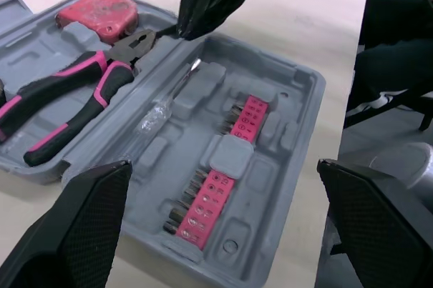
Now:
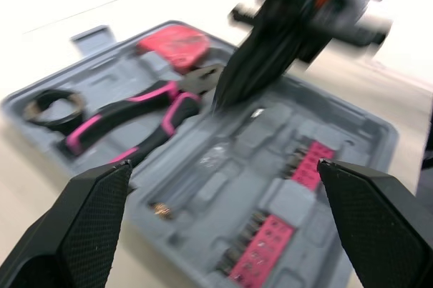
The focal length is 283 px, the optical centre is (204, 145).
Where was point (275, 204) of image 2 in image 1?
[215, 159]
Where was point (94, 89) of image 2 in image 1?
[14, 68]
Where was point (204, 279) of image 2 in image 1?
[152, 240]
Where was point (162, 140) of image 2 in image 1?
[95, 112]
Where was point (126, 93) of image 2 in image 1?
[51, 69]
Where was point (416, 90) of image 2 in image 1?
[341, 39]
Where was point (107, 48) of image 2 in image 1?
[22, 23]
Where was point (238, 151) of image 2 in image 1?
[176, 115]
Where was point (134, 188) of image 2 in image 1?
[69, 164]
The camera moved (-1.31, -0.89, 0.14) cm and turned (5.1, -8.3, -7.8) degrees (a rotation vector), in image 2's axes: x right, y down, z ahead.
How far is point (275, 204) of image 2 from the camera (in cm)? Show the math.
Same point in image 1: (215, 159)
Lens distortion: small
Corrected for the turn = (215, 159) rotated by (-5.1, 8.3, 7.8) degrees = (253, 189)
Parallax in x = 253 − 275 = -22 px
Pixels from centre = 253 − 204 = 49 px
Depth = (focal length × move right − pixels from centre × move ahead) ÷ parallax = (283 × (-1.31) − 49 × 0.14) ÷ (-22) = (-370.73 − 6.86) ÷ (-22) = -377.59 ÷ (-22) = 17.2 cm
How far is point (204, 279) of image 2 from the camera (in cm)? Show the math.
Same point in image 1: (152, 240)
Lens distortion: small
Corrected for the turn = (152, 240) rotated by (-5.1, 8.3, 7.8) degrees = (178, 261)
Parallax in x = 178 − 204 = -26 px
Pixels from centre = 178 − 204 = -26 px
Depth = (focal length × move right − pixels from centre × move ahead) ÷ parallax = (283 × (-1.31) − (-26) × 0.14) ÷ (-26) = (-370.73 − (-3.64)) ÷ (-26) = -367.09 ÷ (-26) = 14.1 cm
